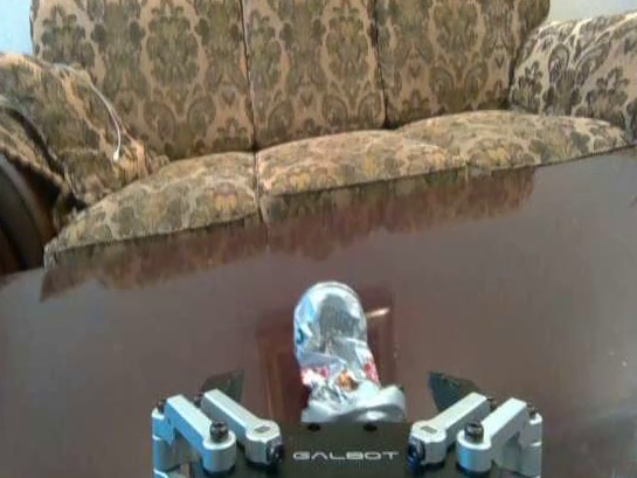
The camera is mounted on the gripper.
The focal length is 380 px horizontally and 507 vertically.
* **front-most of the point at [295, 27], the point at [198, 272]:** The point at [198, 272]
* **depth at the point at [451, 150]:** 110.5 cm
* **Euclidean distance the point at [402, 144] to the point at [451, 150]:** 14.4 cm
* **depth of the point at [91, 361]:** 30.6 cm
